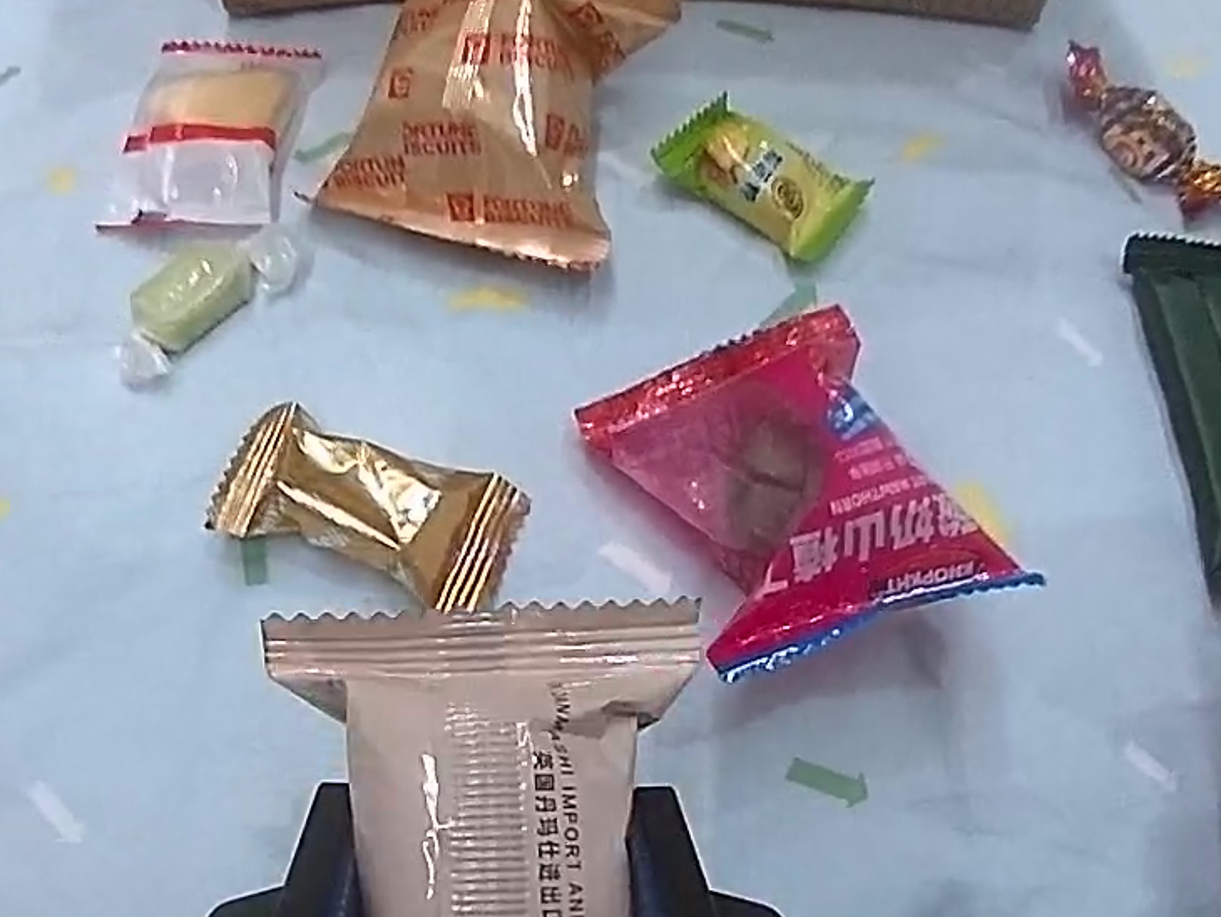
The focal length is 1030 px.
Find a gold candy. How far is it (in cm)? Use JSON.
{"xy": [365, 507], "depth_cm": 18.2}
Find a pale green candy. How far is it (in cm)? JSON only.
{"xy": [189, 298], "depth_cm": 20.4}
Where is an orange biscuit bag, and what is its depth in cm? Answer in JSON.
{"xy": [499, 122], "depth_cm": 19.3}
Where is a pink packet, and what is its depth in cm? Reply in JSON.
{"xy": [800, 491], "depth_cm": 15.9}
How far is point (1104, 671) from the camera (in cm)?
17.5
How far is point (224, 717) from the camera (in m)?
0.18
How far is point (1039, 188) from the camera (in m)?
0.22
